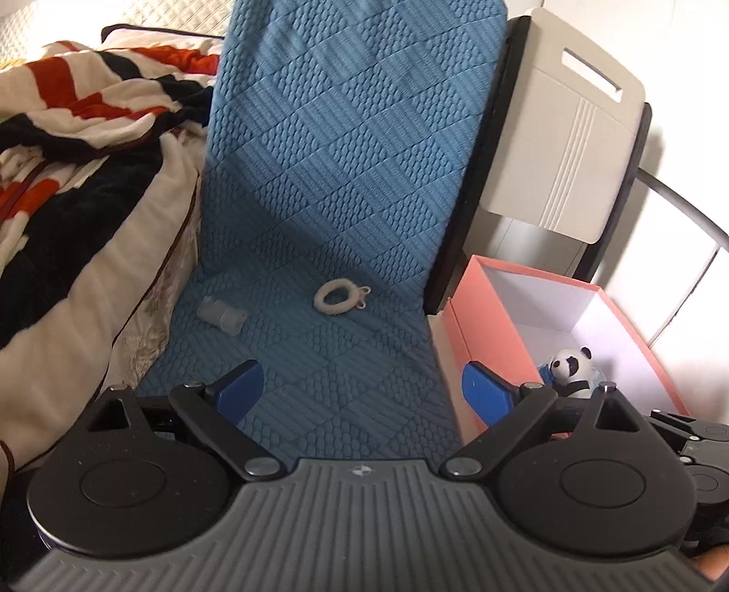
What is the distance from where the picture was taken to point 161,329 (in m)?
0.352

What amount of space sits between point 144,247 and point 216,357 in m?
0.153

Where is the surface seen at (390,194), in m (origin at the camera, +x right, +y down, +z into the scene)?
(0.037, -0.128, 0.465)

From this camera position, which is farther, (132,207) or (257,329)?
(257,329)

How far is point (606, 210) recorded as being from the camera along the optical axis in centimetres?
51.2

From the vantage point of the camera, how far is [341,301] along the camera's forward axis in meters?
0.512

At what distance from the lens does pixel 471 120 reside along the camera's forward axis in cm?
40.3

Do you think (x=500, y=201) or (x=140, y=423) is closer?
(x=140, y=423)

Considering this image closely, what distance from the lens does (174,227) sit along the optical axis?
1.179 feet

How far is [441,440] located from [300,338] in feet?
0.715

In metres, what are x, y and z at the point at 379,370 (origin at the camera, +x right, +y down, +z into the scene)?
(0.020, 0.105, 0.425)

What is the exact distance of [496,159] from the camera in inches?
17.47

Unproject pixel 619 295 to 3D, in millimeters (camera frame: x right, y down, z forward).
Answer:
(565, 19, 605)

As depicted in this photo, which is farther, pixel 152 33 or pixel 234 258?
pixel 152 33

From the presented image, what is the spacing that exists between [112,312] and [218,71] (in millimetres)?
315

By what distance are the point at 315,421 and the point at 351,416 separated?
4.0 centimetres

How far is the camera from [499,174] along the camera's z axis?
0.458m

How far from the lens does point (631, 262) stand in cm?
58.2

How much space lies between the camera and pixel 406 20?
0.337m

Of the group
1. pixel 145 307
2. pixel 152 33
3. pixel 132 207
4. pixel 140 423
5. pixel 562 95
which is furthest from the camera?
pixel 152 33

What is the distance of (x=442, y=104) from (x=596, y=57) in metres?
0.303

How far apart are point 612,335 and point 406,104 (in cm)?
52.1

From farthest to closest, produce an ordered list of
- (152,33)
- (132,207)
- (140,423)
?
1. (152,33)
2. (132,207)
3. (140,423)
